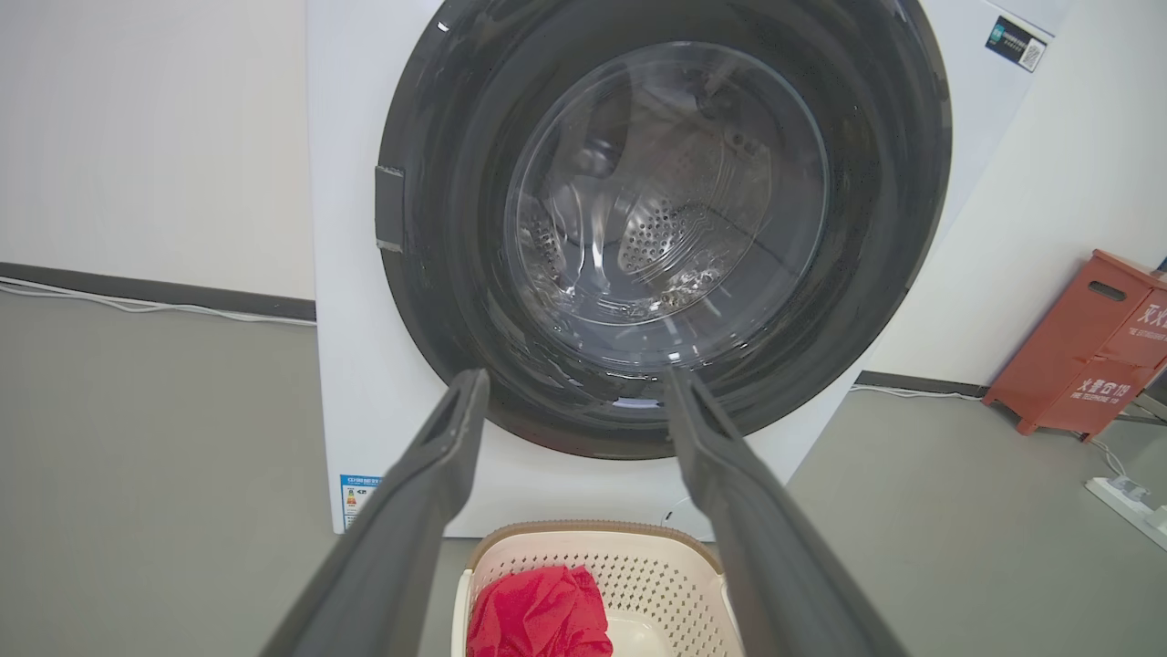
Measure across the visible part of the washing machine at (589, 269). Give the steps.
Actual span: about 54.8 cm
Opposite edges: (316, 269), (926, 269)
Span in the image = 926 - 316 = 610 px
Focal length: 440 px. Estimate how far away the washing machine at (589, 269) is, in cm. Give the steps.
Distance from the camera = focal length * actual span / span in the image = 440 * 54.8 / 610 = 39.5 cm
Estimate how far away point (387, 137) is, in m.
0.320
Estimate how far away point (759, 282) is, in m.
0.448
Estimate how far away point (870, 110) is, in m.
0.342
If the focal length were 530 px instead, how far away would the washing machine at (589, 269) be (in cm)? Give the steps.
Distance from the camera = focal length * actual span / span in the image = 530 * 54.8 / 610 = 47.6 cm
